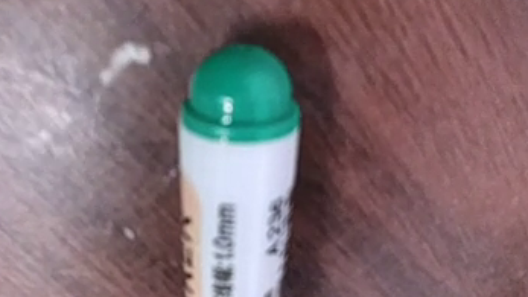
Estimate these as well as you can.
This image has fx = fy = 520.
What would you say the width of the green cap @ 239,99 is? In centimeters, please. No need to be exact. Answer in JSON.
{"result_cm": 1}
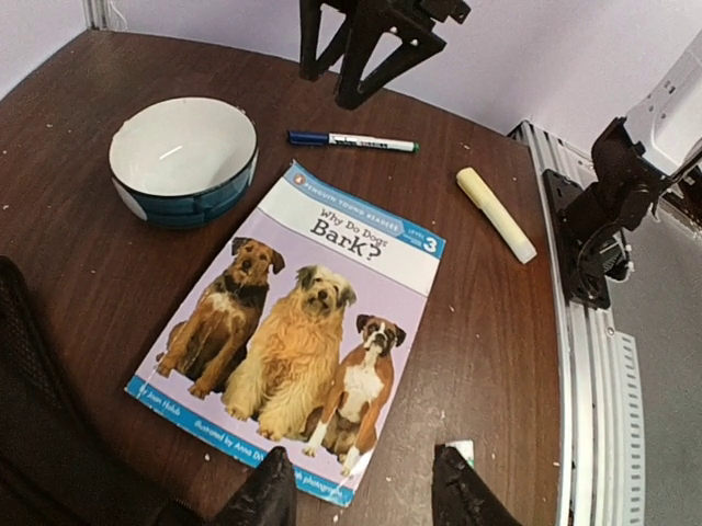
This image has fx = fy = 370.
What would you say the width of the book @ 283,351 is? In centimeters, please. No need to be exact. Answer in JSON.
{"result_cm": 15}
